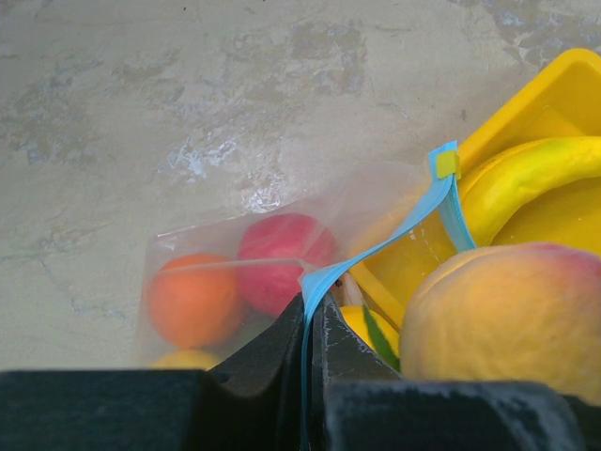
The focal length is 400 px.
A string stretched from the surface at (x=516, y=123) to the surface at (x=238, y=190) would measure twenty-four centimetres.
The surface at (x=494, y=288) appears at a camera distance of twelve centimetres.
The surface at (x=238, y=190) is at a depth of thirty-eight centimetres.
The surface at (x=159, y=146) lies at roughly forty centimetres from the camera.
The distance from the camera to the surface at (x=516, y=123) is thirty centimetres.
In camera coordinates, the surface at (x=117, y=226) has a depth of thirty-nine centimetres.
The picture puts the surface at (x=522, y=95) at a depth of twenty-eight centimetres.
